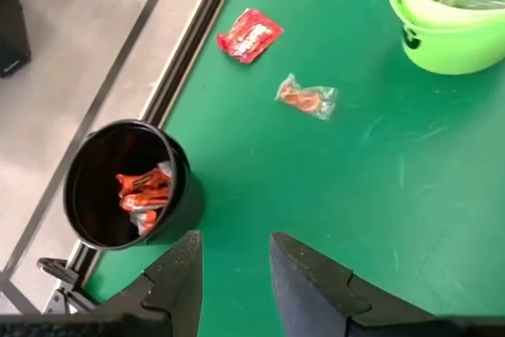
Which side of the shiny red crinkled candy packet near (256, 31) needs a block so the green cup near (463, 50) can't slide sideways into it, right or left, from the camera's view? Right.
To make 'the green cup is ___ the camera than the shiny red crinkled candy packet near (256, 31)' false, which would you put in the blank, farther from or closer to? Farther from.
If the camera wanted to lean toward the green cup, which way would it lean, right or left? Right.
To stretch a string straight from the camera to one object, which needs the longer string, the shiny red crinkled candy packet near (256, 31) or the green cup? The shiny red crinkled candy packet.
